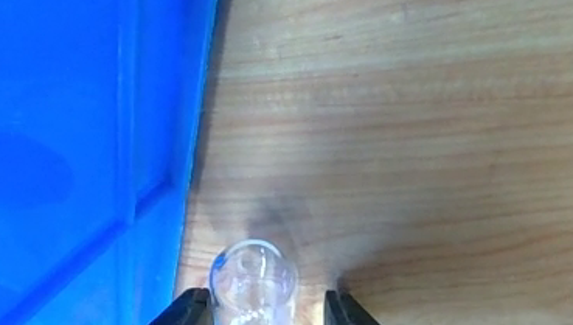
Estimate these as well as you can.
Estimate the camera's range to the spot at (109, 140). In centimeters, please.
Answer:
11.4cm
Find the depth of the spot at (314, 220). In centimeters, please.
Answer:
13.4cm
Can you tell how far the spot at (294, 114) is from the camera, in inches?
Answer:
4.7in
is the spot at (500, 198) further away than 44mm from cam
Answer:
yep
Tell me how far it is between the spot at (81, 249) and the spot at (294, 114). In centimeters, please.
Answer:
5.0cm
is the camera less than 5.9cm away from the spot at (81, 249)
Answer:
nope
